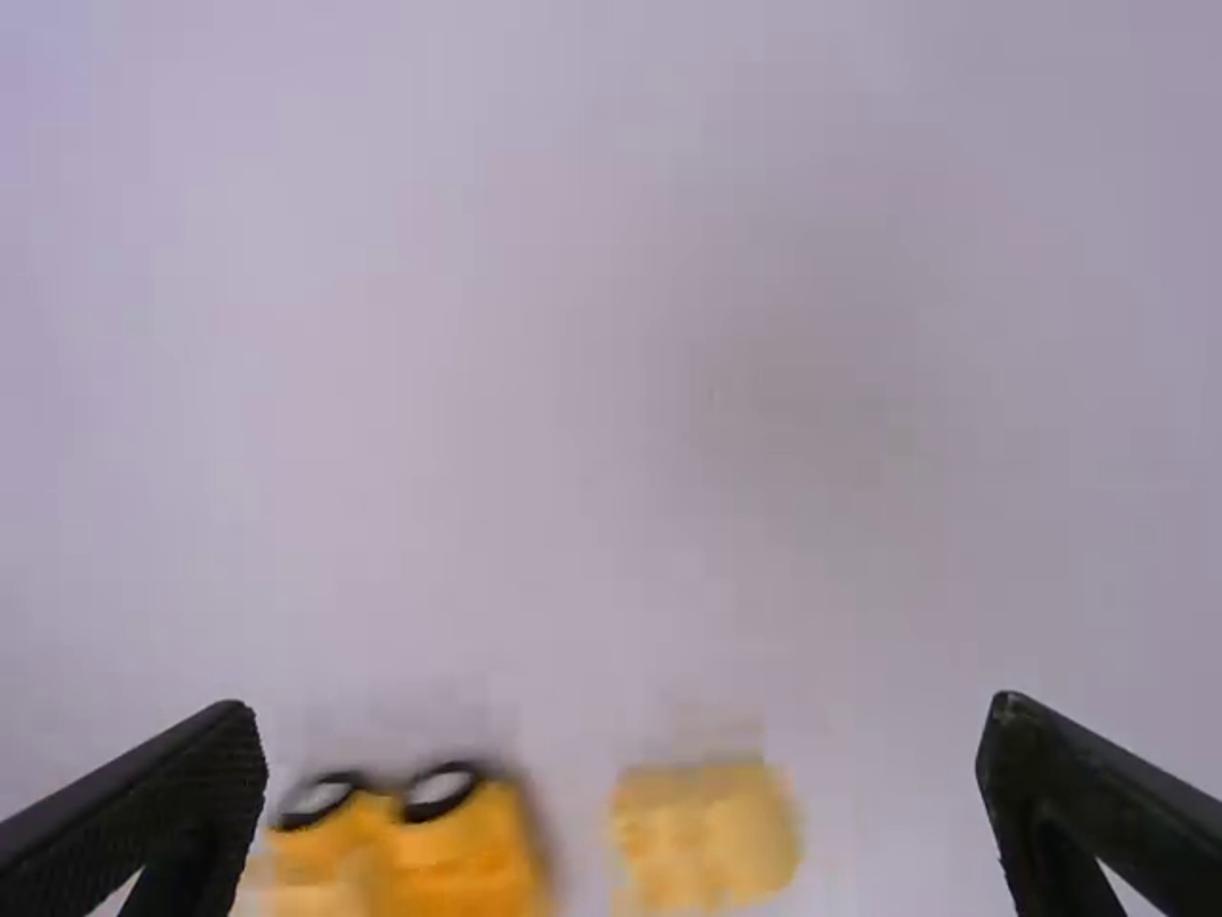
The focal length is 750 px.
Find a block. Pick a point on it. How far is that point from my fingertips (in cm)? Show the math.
Where the fingertips would meet: at (618, 742), depth: about 9.5 cm
Block: at (707, 837), depth: about 20.4 cm
Ahead = object depth - fingertip depth = 20.4 - 9.5 = 10.9 cm
Right of the fingertips: about 2.5 cm
Down from the fingertips: about 6.6 cm
Distance = sqrt(ahead^2 + right^2 + down^2) = sqrt(10.9^2 + 2.5^2 + 6.6^2) = 13.0 cm
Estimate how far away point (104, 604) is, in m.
0.276
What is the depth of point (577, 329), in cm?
20.2
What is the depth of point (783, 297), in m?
0.185
